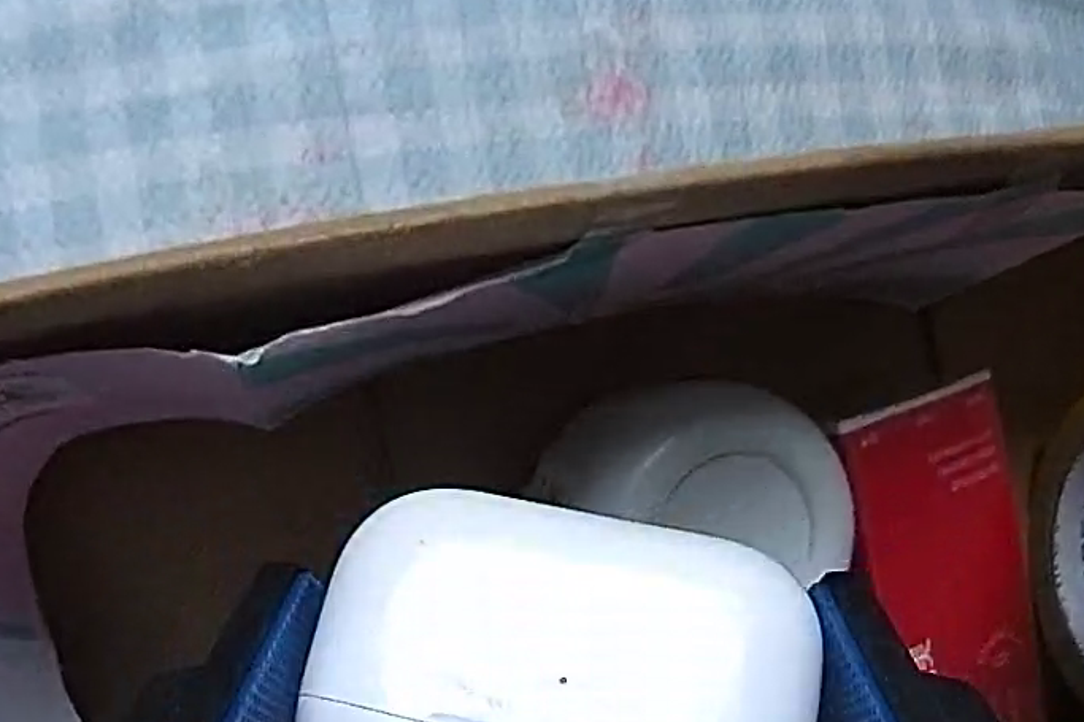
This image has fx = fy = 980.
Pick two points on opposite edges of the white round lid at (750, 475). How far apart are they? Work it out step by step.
True size ≈ 5.3 cm
Edges: (575, 419), (853, 509)
Apparent size = sqrt((853 - 575)^2 + (509 - 419)^2) = 292 px
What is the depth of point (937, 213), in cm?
13.7
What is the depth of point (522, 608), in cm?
9.7
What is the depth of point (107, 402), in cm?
13.4
